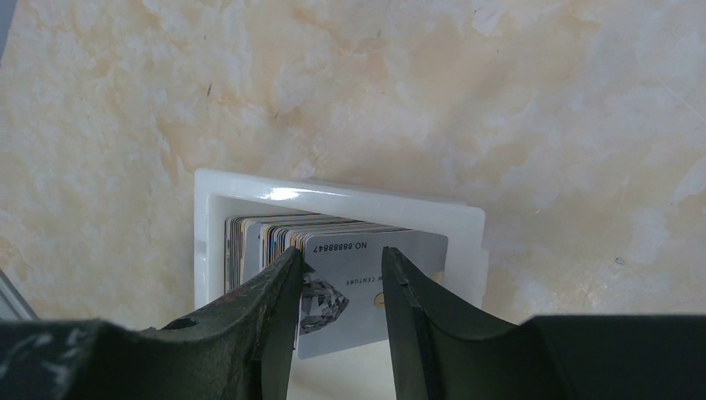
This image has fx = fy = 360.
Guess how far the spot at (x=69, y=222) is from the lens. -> The camera is 31.9 centimetres from the spot at (x=69, y=222).
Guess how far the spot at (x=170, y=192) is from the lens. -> The camera is 26.8 centimetres from the spot at (x=170, y=192).
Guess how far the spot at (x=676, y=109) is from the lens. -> The camera is 15.1 centimetres from the spot at (x=676, y=109).
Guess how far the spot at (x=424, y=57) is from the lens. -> The camera is 18.6 centimetres from the spot at (x=424, y=57).
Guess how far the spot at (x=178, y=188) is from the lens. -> The camera is 26.4 centimetres from the spot at (x=178, y=188).
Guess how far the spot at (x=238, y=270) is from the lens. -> The camera is 16.7 centimetres from the spot at (x=238, y=270).
